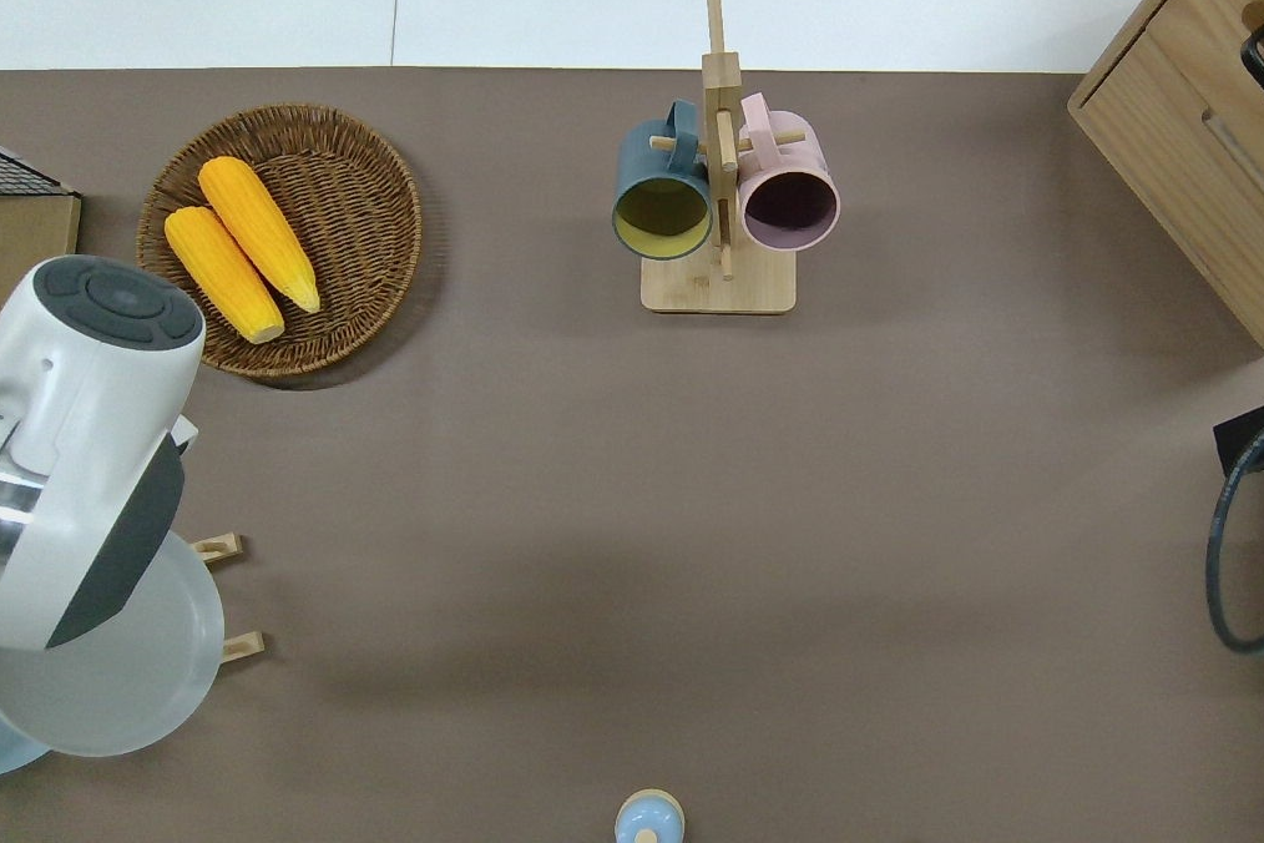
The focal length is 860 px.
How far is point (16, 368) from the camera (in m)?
0.387
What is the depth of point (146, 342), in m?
0.398
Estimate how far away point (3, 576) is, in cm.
35.1
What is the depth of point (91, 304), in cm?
39.0
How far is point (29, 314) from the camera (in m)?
0.380
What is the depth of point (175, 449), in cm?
42.9
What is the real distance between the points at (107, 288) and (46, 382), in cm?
5.3
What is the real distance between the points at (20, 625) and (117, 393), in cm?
10.3
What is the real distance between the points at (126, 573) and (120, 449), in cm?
5.5
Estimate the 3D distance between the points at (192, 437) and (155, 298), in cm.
17.5
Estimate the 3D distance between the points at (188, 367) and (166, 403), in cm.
2.0
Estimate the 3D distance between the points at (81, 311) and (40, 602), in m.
0.126
